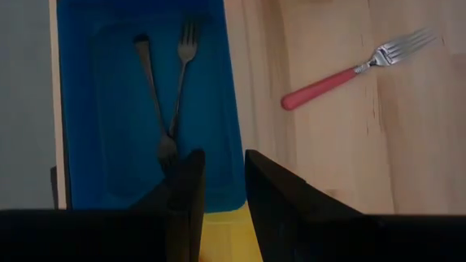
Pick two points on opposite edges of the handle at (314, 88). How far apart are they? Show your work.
Actual span ≈ 10.0 cm
Edges: (282, 105), (354, 69)
Apparent span = sqrt((354 - 282)^2 + (105 - 69)^2) = 80 px
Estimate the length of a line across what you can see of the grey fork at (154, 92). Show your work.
Actual span ≈ 17.4 cm
Edges: (143, 35), (170, 166)
Apparent span = sqrt((170 - 143)^2 + (166 - 35)^2) = 134 px
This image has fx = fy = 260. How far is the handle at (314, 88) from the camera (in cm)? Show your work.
Distance from the camera = focal length * actual span / apparent span = 260 * 10.0 / 80 = 32.5 cm
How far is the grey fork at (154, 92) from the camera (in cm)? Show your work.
Distance from the camera = focal length * actual span / apparent span = 260 * 17.4 / 134 = 33.8 cm
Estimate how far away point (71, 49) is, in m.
0.303
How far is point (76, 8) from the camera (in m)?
0.307
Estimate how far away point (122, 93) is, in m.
0.345
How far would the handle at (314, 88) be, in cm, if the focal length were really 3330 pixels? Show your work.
Distance from the camera = focal length * actual span / apparent span = 3330 * 10.0 / 80 = 416.2 cm
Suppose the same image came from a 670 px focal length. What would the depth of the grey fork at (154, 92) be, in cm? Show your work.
Distance from the camera = focal length * actual span / apparent span = 670 * 17.4 / 134 = 87.0 cm
